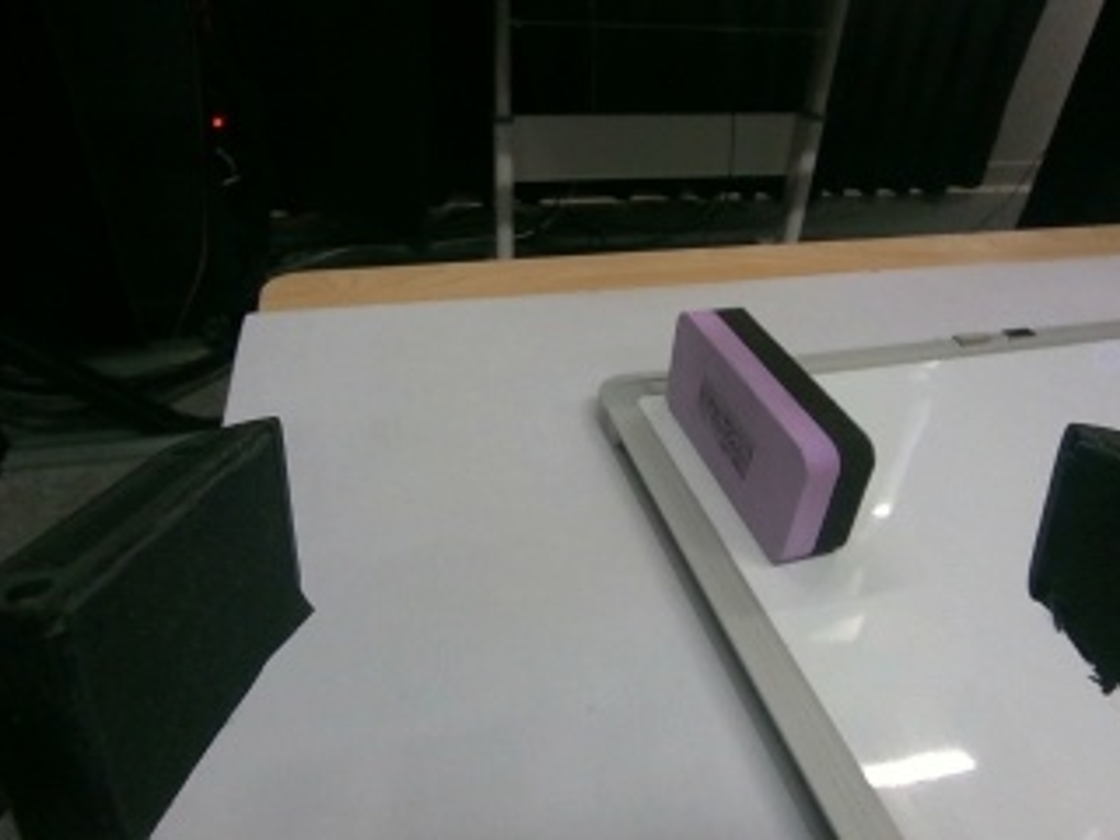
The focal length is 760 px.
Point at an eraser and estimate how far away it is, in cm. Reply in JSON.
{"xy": [761, 428], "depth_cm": 27.1}
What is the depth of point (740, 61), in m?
1.803
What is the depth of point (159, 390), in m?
1.408
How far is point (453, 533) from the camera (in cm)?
29.1
